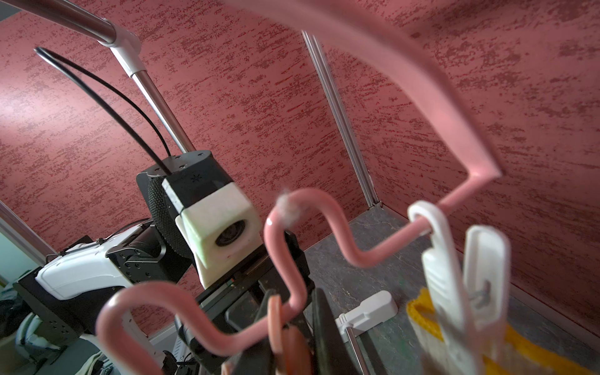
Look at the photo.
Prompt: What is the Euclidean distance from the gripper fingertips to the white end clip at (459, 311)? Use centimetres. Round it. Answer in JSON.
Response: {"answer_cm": 6}

